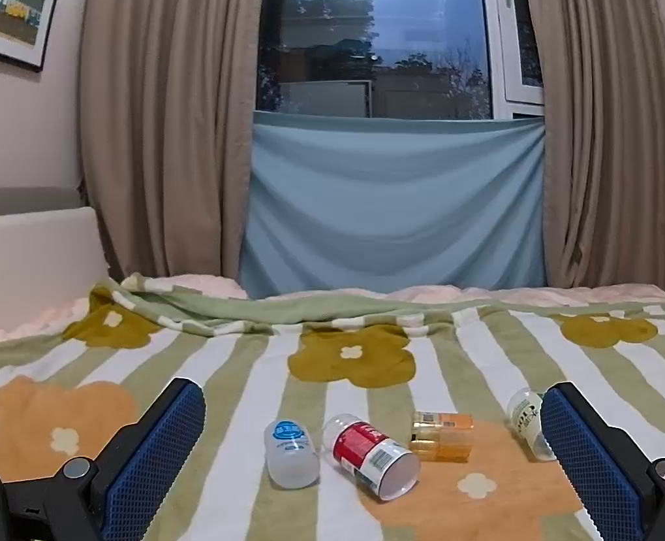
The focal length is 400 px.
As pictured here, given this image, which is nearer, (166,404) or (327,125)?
(166,404)

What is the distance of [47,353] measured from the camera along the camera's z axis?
0.631 metres

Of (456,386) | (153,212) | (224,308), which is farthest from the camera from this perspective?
(153,212)

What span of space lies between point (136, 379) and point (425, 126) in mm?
1121

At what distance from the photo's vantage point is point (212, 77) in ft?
3.535

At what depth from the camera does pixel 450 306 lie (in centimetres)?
94.0

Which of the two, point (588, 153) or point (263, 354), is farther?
point (588, 153)

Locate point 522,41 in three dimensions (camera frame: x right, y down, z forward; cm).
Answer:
(60.0, -76.4, 107.5)

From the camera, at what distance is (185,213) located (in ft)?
3.741

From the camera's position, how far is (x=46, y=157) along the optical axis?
1.012 metres

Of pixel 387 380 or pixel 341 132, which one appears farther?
pixel 341 132

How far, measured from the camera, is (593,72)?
0.901 meters

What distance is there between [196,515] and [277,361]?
1.324 ft

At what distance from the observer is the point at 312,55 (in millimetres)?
1226

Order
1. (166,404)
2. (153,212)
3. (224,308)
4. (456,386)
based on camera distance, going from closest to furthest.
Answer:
(166,404) → (456,386) → (224,308) → (153,212)

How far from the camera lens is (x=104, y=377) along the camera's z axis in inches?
24.03

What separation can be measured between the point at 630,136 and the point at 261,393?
1.278 m

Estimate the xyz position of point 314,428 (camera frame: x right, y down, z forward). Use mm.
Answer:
(-29, 229, 564)

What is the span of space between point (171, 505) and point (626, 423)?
24.66 inches

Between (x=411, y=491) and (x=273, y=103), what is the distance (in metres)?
1.223

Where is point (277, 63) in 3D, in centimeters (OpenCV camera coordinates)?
(-20.2, -69.8, 124.2)

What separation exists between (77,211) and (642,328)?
5.000 feet

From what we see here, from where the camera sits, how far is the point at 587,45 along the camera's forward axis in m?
0.880
